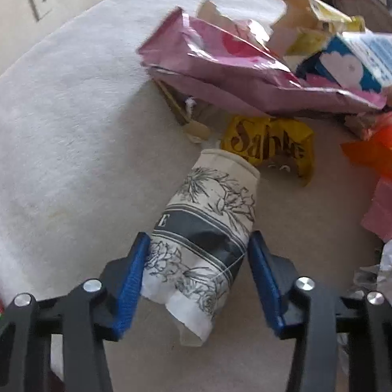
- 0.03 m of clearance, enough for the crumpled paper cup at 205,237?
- no
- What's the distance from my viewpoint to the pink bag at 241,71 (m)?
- 0.116 m
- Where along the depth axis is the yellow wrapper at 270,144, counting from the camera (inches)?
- 5.8 in
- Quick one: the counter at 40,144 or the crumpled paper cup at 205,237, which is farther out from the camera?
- the counter
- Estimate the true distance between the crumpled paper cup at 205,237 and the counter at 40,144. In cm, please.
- 15.3 cm
